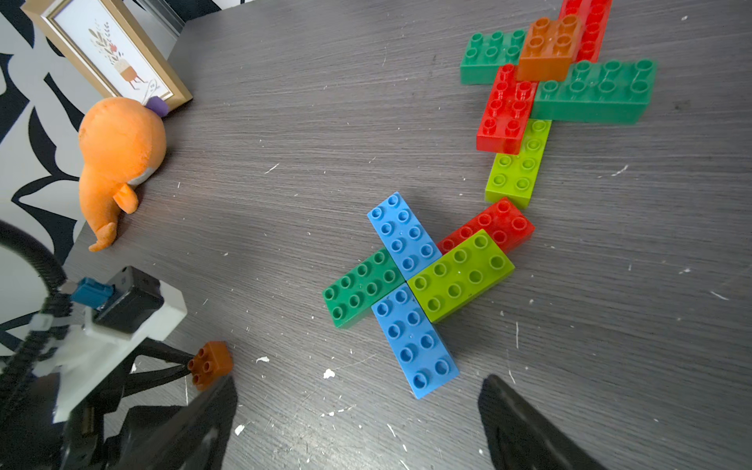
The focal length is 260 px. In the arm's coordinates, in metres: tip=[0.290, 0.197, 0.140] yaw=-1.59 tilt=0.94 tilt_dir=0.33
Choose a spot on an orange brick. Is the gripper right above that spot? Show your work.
Orange brick: at (549, 44)
Spot straight below the gripper: (419, 374)
Error right in the image ≈ 0.111 m
Error up in the image ≈ 0.199 m
Image right, in the arm's axes = (cos(yaw), sin(yaw)) = (cos(-1.59), sin(-1.59)) = (-0.019, -1.000)
Image up, in the arm's axes = (-sin(yaw), cos(yaw)) = (1.000, -0.019)
Move = error right × image right + error up × image up = 0.111 × (-0.019, -1.000) + 0.199 × (1.000, -0.019) = (0.197, -0.115) m
Goal = tip + move = (0.290, 0.197) + (0.197, -0.115) = (0.487, 0.082) m
Length of the move = √(0.197² + (-0.115)²) = 0.228 m
Lined up (within 0.02 m)? 0.228 ≥ 0.02, so no
